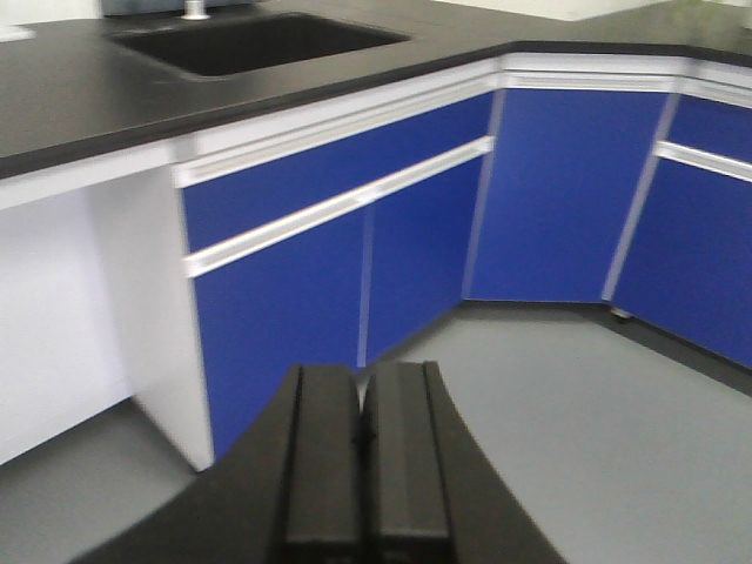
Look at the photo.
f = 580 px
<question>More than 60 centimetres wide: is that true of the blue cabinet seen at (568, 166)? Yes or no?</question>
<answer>No</answer>
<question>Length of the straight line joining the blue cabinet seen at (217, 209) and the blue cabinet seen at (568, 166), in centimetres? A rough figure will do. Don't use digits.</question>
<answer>Eighty-eight centimetres</answer>
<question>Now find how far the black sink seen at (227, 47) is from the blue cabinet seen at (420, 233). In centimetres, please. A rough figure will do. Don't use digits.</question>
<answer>Fifty-nine centimetres</answer>
